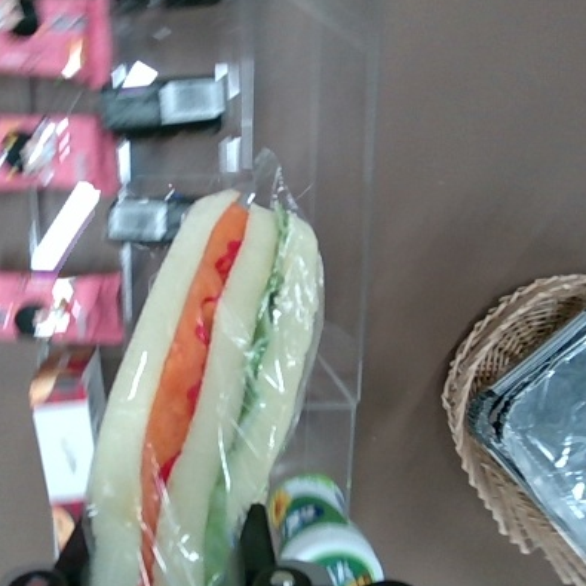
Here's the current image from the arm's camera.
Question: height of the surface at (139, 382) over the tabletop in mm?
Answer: Its height is 357 millimetres.

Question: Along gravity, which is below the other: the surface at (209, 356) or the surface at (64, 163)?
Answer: It's the surface at (64, 163).

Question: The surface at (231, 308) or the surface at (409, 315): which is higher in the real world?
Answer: It's the surface at (231, 308).

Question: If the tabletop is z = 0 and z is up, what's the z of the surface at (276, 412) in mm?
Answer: It's 359 millimetres up.

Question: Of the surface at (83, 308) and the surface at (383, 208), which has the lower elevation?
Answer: It's the surface at (383, 208).

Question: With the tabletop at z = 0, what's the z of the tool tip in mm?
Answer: I'd estimate 357 millimetres.

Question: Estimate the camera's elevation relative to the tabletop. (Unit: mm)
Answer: The camera is at 494 millimetres.

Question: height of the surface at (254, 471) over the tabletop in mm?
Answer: Its height is 368 millimetres.

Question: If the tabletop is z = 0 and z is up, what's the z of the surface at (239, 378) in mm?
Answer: Its height is 356 millimetres.

